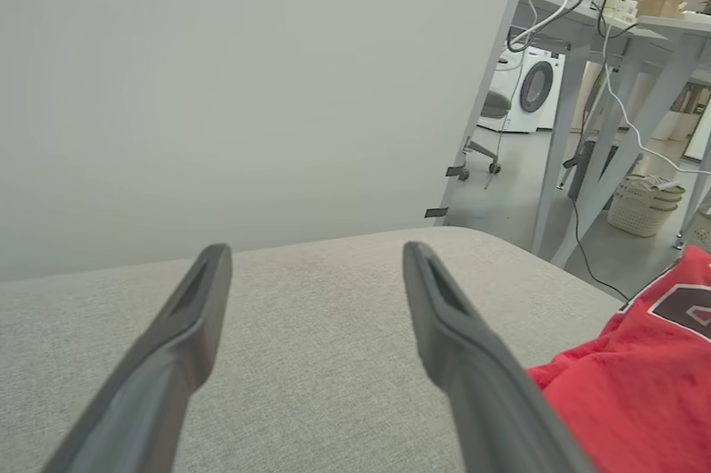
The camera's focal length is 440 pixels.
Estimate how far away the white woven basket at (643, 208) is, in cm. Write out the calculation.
Physical size ≈ 26.7 cm
Edges: (633, 233), (656, 176)
Size in pixels = √((656 - 633)² + (233 - 176)²) = 61 px
Depth = focal length · physical size / size in pixels = 440 · 26.7 / 61 = 192.6 cm
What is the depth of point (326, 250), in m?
0.52
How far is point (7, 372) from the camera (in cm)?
26.5
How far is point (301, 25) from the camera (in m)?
0.61
